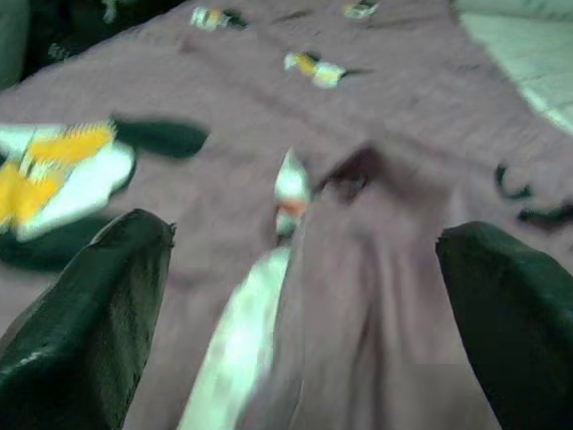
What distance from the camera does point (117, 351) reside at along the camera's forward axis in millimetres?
67

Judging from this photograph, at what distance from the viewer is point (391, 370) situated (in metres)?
0.129

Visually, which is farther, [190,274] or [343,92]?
[343,92]

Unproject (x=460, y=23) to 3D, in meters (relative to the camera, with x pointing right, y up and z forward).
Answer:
(0.368, 0.407, 0.888)

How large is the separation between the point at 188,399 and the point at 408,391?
0.067 metres

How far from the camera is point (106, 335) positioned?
6.3 cm

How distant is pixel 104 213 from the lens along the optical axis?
0.270 metres

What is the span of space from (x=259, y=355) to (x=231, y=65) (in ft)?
1.603

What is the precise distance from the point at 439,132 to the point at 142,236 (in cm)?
39.0

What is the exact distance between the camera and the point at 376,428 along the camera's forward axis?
0.118m

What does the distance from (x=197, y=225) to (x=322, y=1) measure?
0.890 meters

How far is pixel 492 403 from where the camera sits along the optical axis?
81mm

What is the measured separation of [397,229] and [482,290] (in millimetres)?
110

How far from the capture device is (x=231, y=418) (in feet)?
0.391

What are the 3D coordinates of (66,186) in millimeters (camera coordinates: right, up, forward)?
(-160, 20, 293)

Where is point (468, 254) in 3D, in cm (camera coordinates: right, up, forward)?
(3.9, -0.8, 9.0)

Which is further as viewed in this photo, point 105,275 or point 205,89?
point 205,89

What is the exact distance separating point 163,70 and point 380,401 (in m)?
0.509

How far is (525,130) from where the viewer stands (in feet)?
1.339

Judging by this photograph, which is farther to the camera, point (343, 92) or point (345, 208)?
point (343, 92)

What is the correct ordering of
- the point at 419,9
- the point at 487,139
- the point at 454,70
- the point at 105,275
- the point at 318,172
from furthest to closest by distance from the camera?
the point at 419,9 > the point at 454,70 > the point at 487,139 > the point at 318,172 > the point at 105,275

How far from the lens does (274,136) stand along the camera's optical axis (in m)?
0.386

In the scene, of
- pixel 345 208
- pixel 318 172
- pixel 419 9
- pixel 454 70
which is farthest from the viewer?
pixel 419 9
